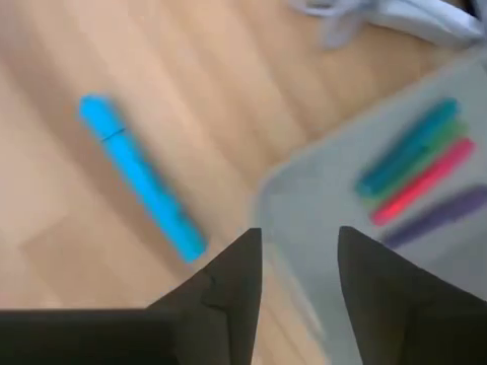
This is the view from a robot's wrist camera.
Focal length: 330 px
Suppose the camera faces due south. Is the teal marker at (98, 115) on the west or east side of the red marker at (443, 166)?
east
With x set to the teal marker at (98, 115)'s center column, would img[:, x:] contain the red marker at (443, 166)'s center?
yes
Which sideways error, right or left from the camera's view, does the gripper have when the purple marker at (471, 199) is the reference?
left
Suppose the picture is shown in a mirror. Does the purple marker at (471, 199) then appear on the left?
yes
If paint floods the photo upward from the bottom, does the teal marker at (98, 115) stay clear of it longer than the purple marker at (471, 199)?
yes
